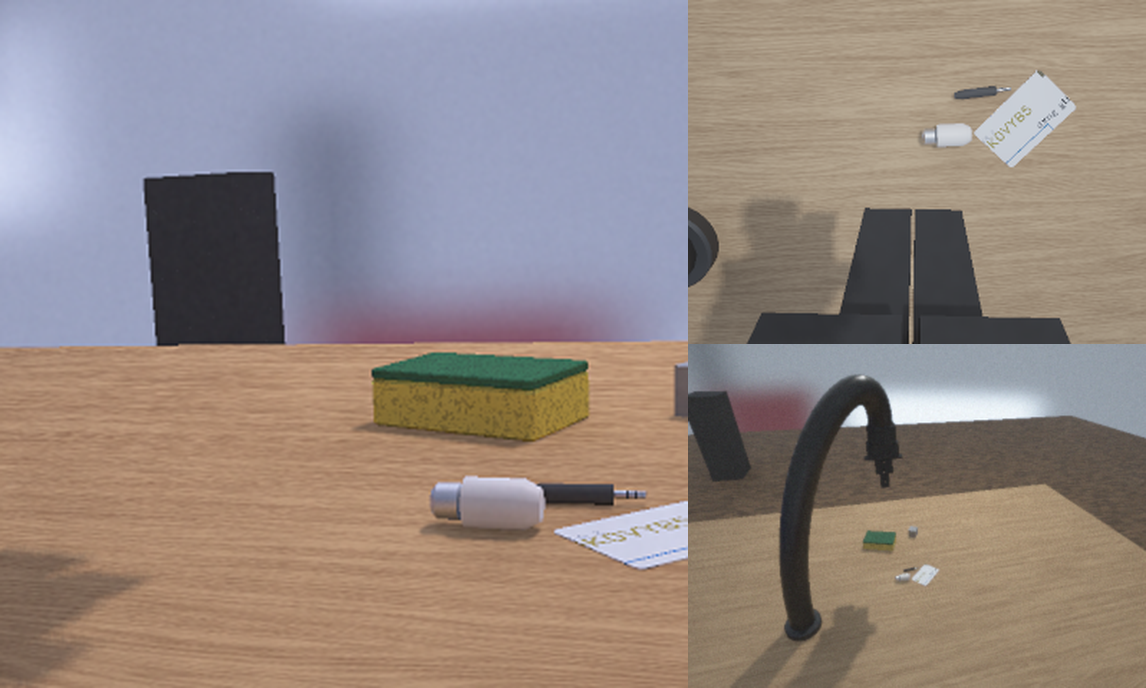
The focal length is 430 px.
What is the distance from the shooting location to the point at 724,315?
494 millimetres

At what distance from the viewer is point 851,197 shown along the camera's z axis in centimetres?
43.9

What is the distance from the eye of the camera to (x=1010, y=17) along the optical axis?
0.369m

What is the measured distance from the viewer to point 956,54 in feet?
1.254

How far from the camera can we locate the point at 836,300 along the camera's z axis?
48.9cm
